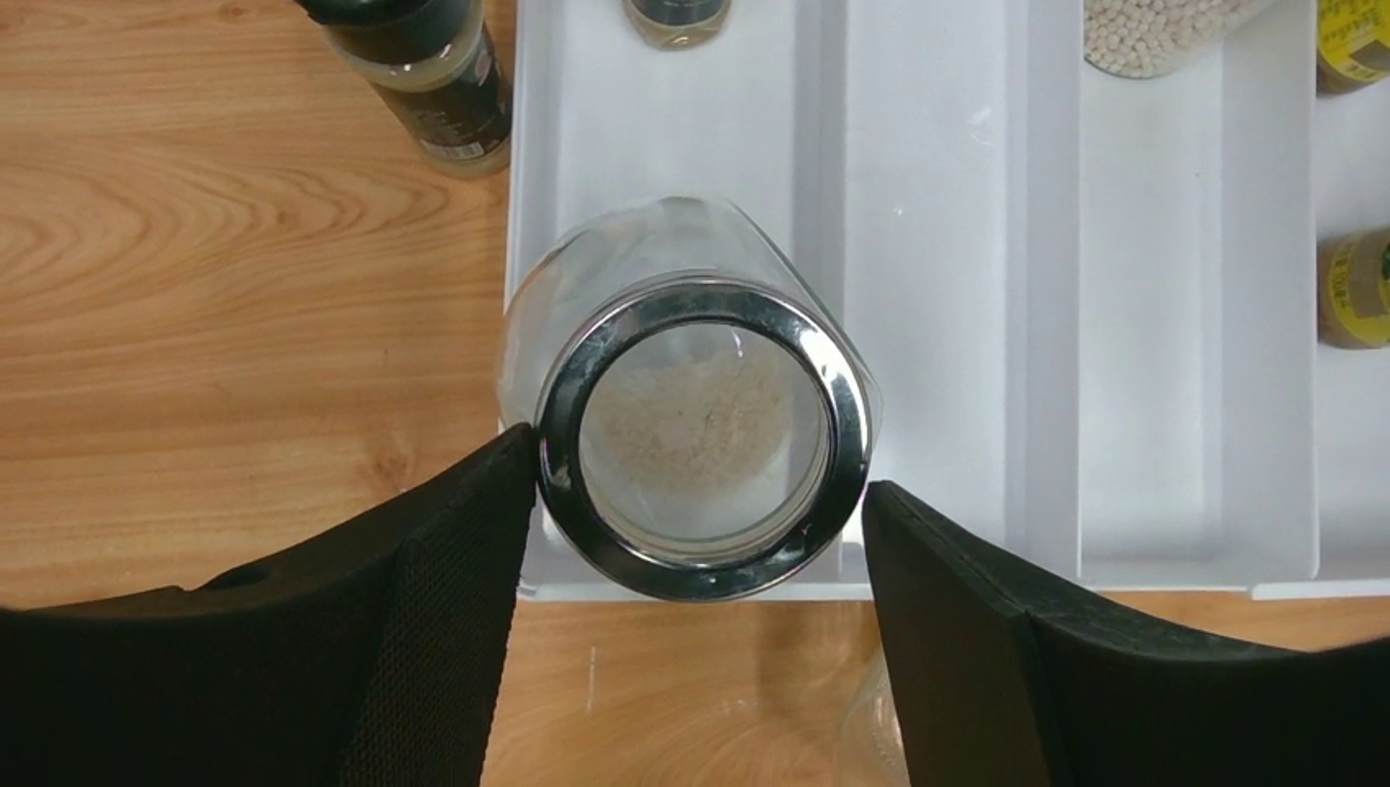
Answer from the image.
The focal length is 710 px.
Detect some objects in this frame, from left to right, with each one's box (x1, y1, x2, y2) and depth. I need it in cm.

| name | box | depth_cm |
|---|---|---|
| spice bottle | [297, 0, 511, 177] | 17.5 |
| white plastic tray | [506, 0, 1390, 597] | 24.5 |

